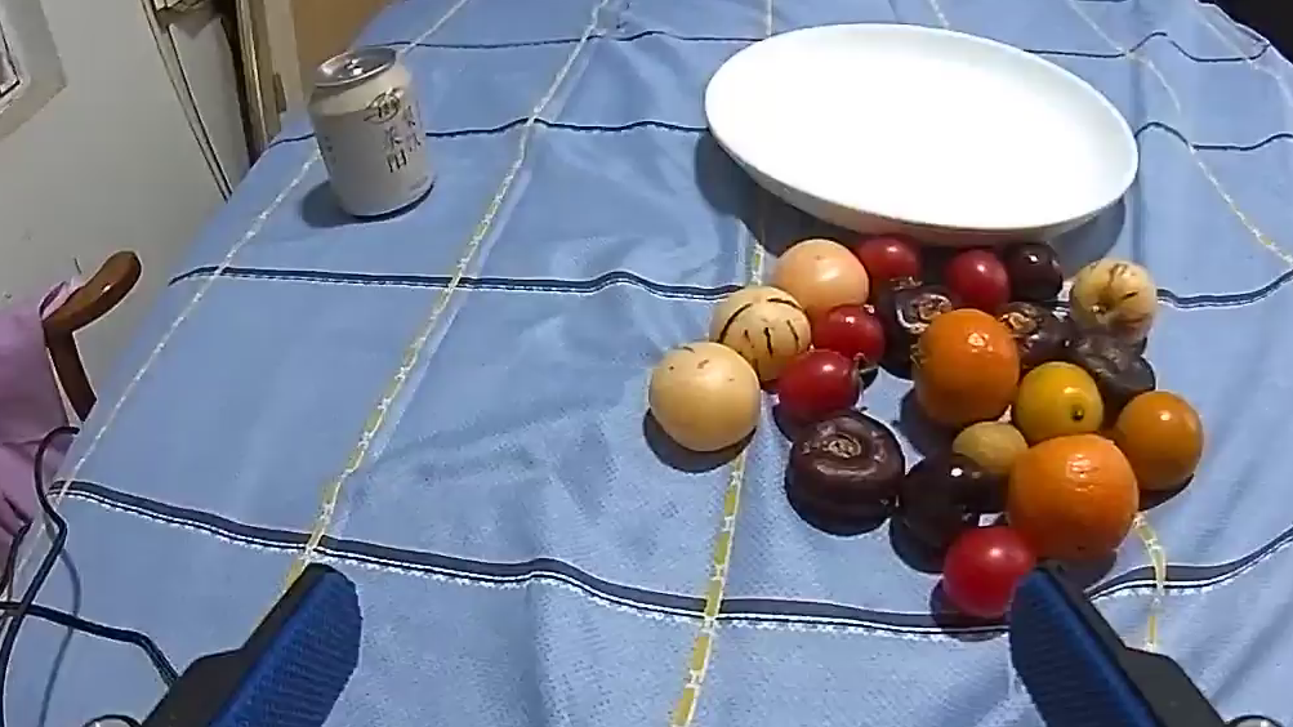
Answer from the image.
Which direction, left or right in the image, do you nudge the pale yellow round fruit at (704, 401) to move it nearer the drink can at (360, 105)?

Left

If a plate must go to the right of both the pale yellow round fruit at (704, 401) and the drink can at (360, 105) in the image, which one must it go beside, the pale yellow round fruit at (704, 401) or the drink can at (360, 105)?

The pale yellow round fruit

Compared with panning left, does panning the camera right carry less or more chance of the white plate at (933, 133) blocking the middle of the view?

More

